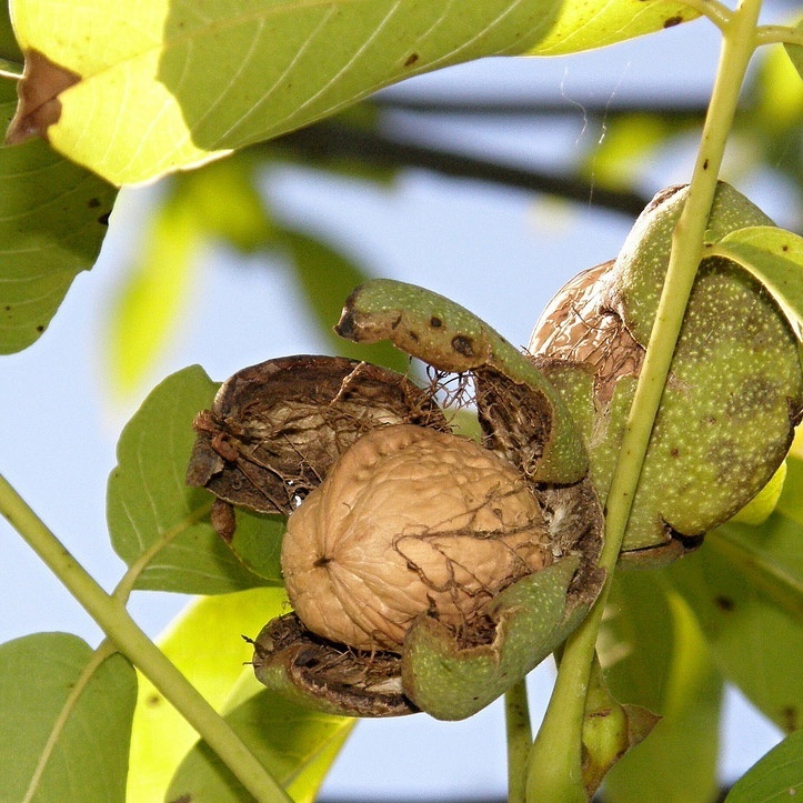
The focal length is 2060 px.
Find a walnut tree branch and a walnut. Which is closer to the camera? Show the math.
Walnut tree branch: at (524, 179), depth ~ 49.0 cm
Walnut: at (410, 536), depth ~ 30.5 cm
Depths: 30.5 < 49.0
Closer: walnut
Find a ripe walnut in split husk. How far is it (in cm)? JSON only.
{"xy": [409, 514], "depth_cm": 30.6}
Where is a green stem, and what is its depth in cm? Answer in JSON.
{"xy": [572, 684], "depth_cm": 29.8}
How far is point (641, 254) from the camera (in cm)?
32.3
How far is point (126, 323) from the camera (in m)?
0.527
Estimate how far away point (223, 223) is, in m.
0.516
